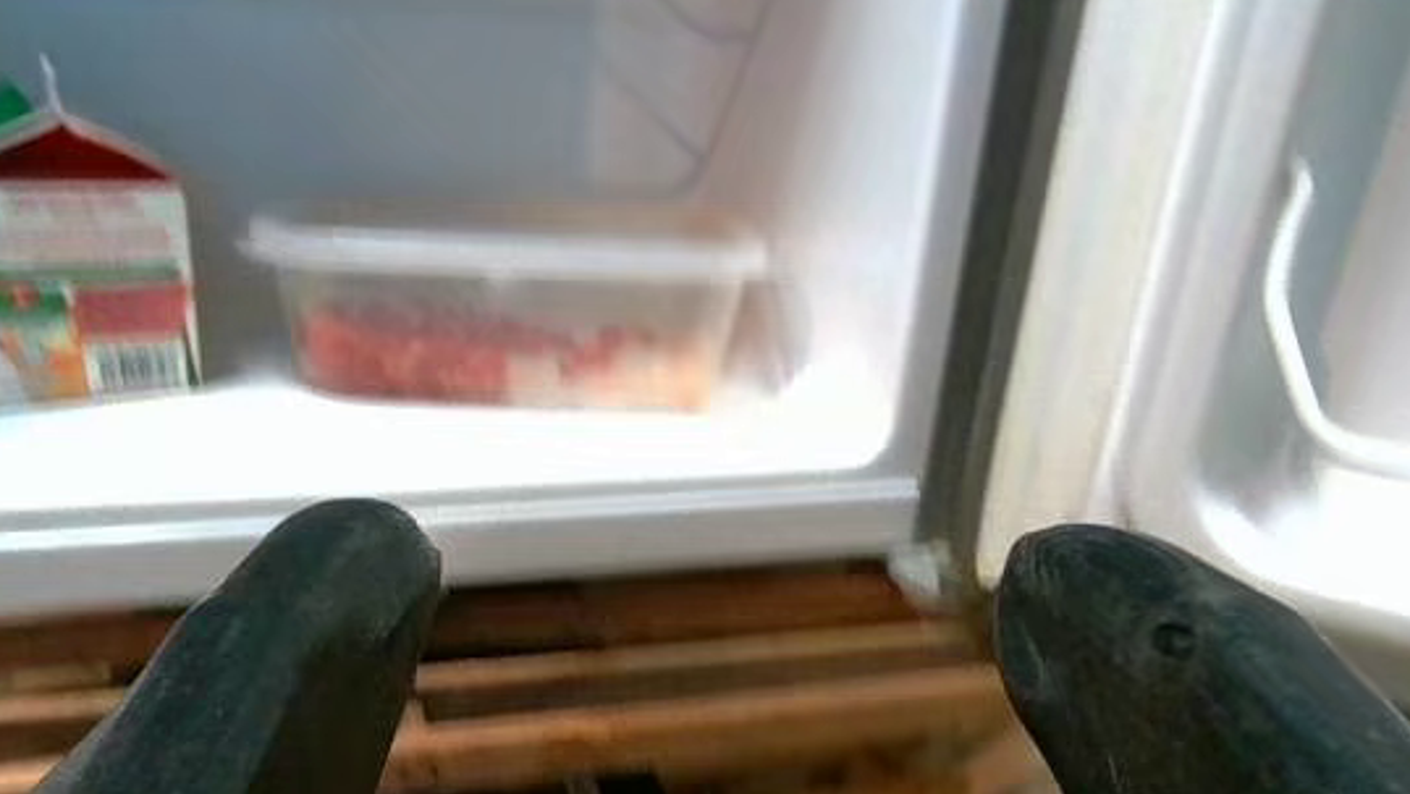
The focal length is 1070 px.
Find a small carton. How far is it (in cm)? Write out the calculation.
Position in the image: (64, 216)
Opposite edges: (51, 93), (88, 400)
Span in pixels = sqrt((88 - 51)**2 + (400 - 93)**2) = 309 px
Physical span ~ 9.7 cm
Depth = focal length * physical span / span in pixels = 1070 * 9.7 / 309 = 33.6 cm
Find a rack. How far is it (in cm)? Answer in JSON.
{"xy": [774, 666], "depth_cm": 31.7}
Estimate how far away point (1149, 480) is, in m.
0.249
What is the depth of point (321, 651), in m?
0.071
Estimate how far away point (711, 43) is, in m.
0.469
